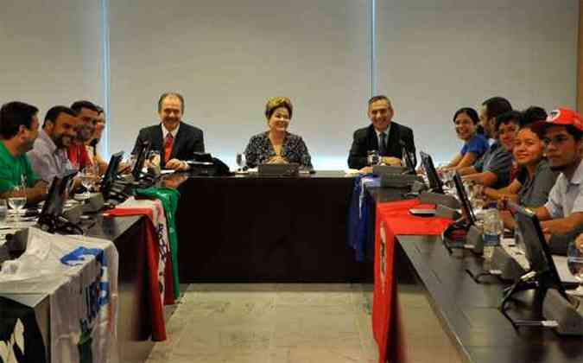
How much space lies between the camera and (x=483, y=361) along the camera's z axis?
1621 mm

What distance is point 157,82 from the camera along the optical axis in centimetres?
835

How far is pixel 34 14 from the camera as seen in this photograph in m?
8.31

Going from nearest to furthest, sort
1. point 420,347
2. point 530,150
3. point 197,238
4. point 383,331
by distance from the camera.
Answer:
point 420,347 < point 383,331 < point 530,150 < point 197,238

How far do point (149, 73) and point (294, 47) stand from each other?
1.53 m

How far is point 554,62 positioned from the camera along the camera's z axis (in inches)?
328

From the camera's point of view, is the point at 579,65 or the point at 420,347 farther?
the point at 579,65

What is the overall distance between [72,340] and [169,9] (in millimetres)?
6527

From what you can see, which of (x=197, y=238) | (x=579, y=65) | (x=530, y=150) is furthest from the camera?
(x=579, y=65)

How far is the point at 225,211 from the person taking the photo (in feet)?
18.6

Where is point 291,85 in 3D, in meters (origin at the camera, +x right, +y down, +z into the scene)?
(0.00, -0.99, 8.35)

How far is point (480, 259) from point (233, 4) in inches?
240

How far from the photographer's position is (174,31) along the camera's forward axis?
831 centimetres

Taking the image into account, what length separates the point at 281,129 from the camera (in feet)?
20.6

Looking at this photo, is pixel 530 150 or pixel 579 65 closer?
pixel 530 150

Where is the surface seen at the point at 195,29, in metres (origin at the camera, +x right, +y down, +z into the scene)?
(-0.99, -1.57, 8.30)

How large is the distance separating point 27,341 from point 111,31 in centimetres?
688

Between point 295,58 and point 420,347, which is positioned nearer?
point 420,347

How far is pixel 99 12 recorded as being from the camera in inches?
330

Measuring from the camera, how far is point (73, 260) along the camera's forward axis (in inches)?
94.8

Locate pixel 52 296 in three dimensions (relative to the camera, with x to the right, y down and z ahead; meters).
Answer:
(-0.60, 0.29, 2.01)

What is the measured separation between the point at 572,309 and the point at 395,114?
21.9 feet

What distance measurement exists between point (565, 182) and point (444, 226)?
54cm
